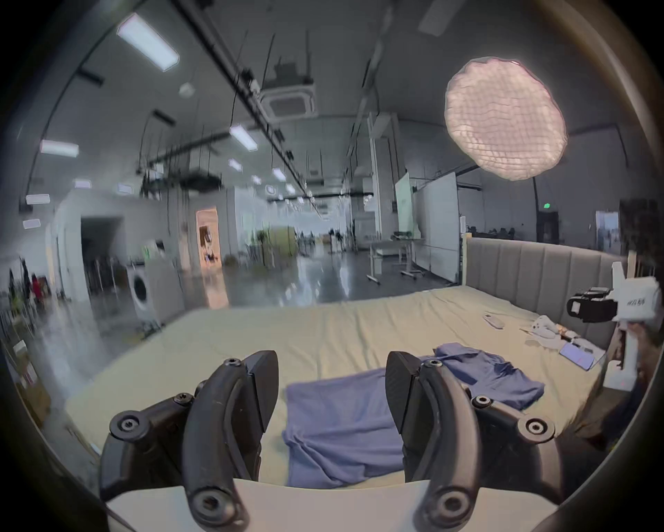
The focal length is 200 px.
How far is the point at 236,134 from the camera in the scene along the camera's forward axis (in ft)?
11.50

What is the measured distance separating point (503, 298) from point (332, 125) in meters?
7.62

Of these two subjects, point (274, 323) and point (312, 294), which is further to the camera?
point (312, 294)

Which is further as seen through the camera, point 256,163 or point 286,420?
point 256,163

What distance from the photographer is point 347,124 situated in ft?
19.92

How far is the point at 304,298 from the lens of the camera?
9.832 feet

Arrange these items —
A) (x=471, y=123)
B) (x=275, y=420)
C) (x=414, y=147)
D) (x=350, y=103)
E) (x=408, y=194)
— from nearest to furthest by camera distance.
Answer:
1. (x=275, y=420)
2. (x=471, y=123)
3. (x=408, y=194)
4. (x=350, y=103)
5. (x=414, y=147)

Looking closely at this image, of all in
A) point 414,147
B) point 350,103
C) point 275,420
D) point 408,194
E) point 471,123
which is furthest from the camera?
point 414,147

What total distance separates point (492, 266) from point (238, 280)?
191.05 inches

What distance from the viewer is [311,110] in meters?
2.90

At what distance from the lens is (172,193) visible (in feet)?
18.44

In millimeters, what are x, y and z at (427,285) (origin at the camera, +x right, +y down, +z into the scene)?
(1555, 309, 2960)

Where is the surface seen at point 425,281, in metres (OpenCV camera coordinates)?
(1.658, 0.258, 3.241)

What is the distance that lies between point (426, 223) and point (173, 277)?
14.808 feet

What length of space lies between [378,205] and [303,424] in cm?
639.4

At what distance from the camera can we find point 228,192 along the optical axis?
6.42m

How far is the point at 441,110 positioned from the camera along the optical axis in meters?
4.59

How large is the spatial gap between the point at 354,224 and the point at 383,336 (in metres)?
7.07

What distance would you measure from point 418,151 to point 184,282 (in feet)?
30.15

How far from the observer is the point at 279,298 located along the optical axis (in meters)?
3.05

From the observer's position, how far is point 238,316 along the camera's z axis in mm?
1046

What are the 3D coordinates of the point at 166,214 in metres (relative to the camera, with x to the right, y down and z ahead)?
(-6.263, -1.984, 5.523)

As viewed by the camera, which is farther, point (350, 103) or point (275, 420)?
point (350, 103)
